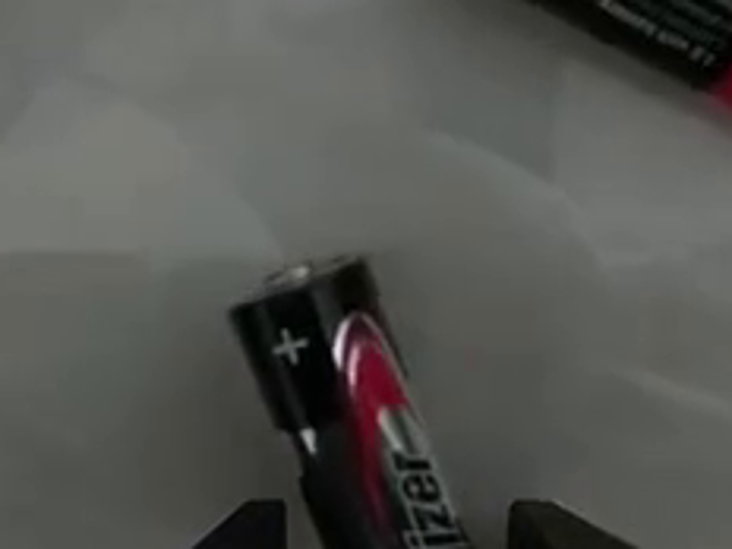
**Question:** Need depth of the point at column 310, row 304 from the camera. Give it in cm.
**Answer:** 9.4cm

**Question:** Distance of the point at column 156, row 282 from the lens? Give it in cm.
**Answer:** 10.7cm

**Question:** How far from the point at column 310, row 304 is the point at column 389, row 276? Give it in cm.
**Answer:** 1.5cm

